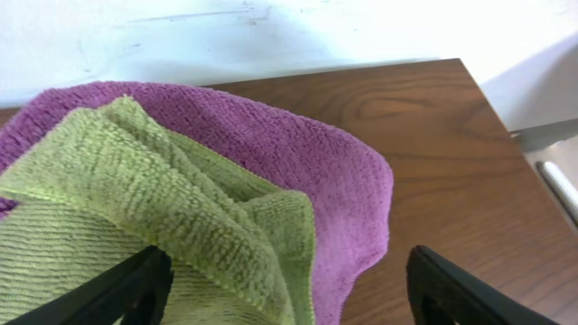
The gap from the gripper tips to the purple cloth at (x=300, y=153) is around 93mm.
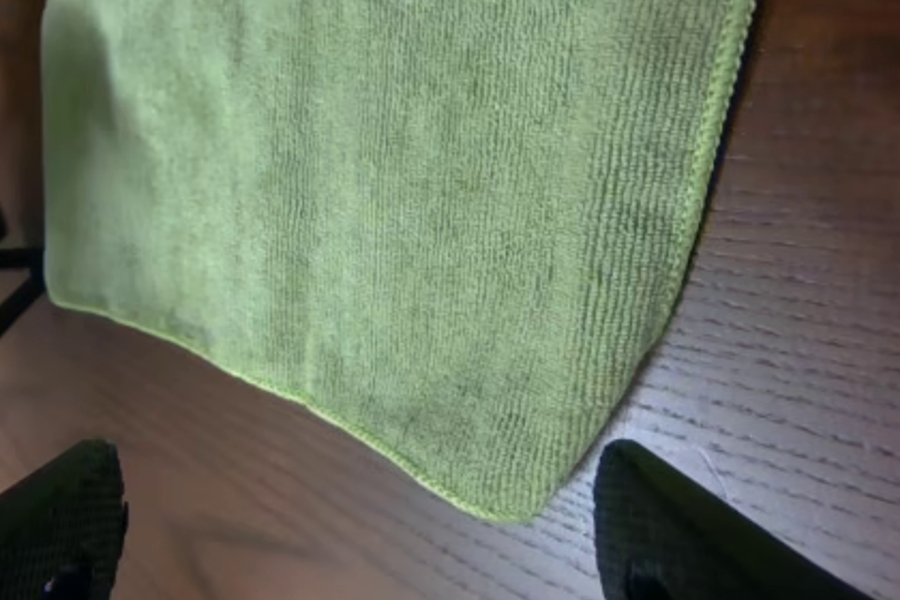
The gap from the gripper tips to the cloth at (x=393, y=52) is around 143mm.
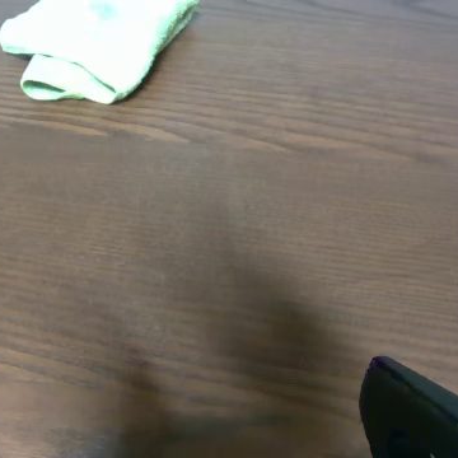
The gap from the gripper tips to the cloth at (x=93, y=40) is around 306mm.
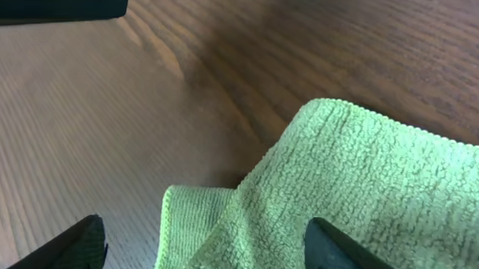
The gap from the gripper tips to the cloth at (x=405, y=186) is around 97mm.
